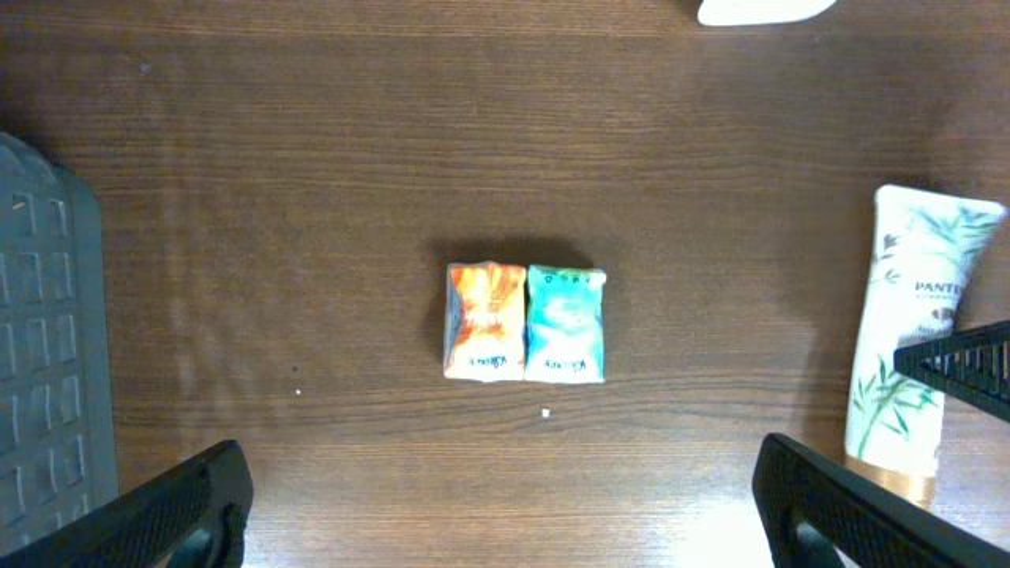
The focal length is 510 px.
- how big is the orange packet at (485, 306) lengthwise
(in centimeters) Roughly is fine. Leave out the unit.
= 8
- how big is the green packet at (565, 289) lengthwise
(in centimeters) Roughly is fine. Leave out the unit.
= 7
- In the actual world, the tube at (935, 231) is how far from the orange packet at (485, 306), in centimeters? Roughly is fine. Leave out the unit.
= 32
- Give me the depth of the tube at (935, 231). (in centimeters) Roughly is fine. Leave out the unit.
= 35
- In the real world, how wide is the orange packet at (485, 306), in centimeters? Roughly is fine. Leave out the unit.
= 5
